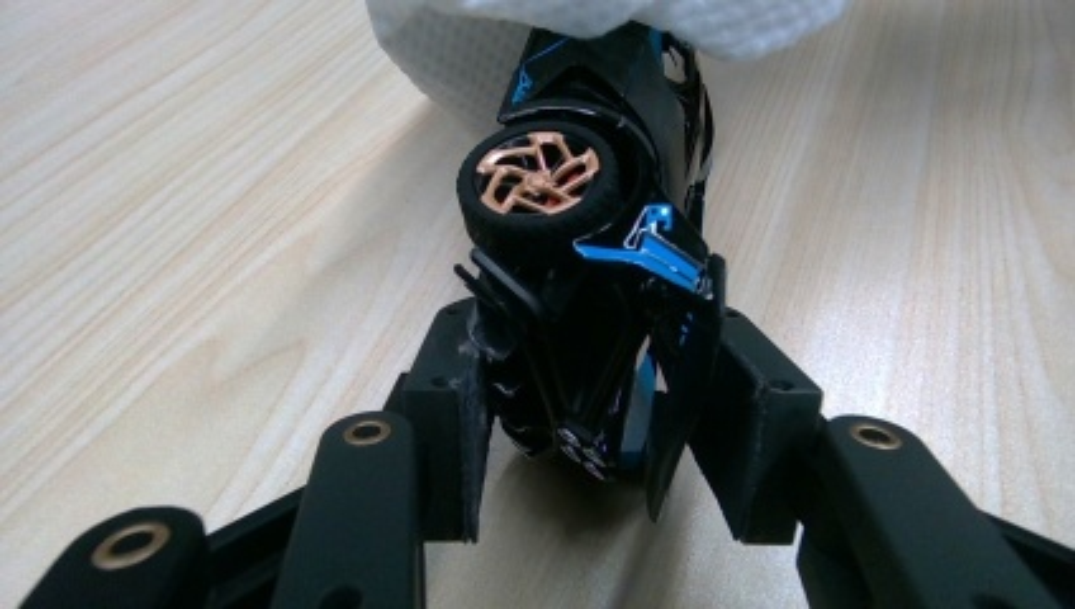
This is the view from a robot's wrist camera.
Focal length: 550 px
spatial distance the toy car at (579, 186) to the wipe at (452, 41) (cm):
6.2
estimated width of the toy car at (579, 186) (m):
0.033
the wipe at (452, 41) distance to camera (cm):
11.8
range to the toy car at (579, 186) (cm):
7.8
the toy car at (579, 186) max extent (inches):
2.8
